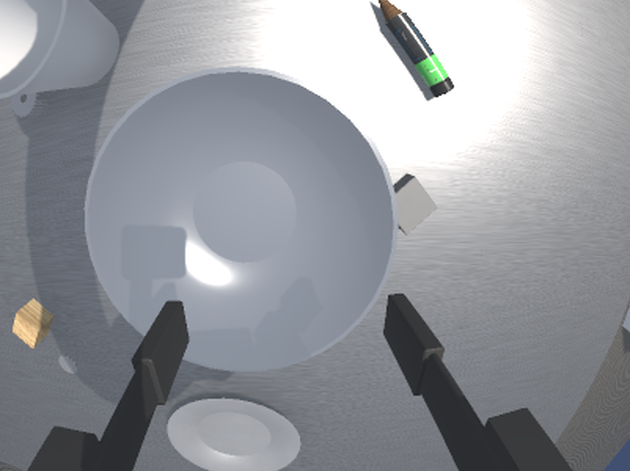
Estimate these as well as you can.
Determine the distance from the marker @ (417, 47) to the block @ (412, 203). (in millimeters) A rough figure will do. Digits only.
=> 114
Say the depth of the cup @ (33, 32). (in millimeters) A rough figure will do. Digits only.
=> 145
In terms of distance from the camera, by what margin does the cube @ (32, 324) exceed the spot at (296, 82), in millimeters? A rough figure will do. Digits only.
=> 66
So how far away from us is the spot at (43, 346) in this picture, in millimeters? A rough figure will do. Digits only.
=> 263
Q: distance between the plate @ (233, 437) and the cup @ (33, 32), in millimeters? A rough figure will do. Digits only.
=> 433
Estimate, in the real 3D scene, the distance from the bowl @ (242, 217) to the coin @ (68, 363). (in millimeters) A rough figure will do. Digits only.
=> 266
